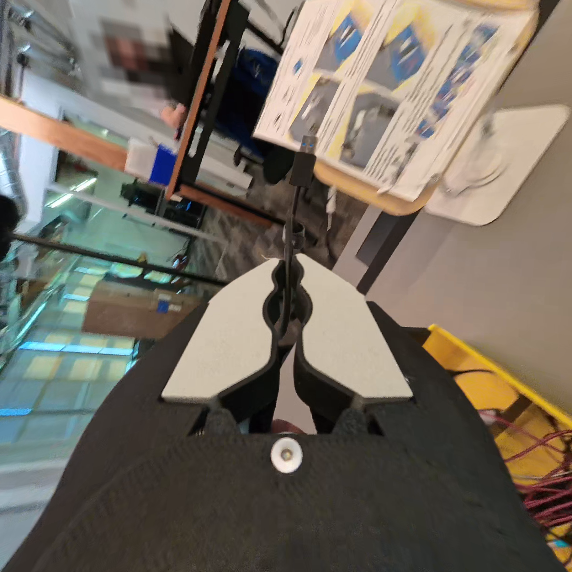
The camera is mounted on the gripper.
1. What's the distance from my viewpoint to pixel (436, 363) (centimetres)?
Roughly 7.1 centimetres.
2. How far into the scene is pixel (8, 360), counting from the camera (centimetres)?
It's roughly 453.4 centimetres from the lens.
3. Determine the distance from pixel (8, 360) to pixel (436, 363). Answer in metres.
My estimate is 6.761 metres.
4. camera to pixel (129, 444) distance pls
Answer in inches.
It's roughly 2.1 inches from the lens.
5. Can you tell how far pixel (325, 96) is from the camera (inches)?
Around 18.7 inches.
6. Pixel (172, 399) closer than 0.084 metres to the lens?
yes
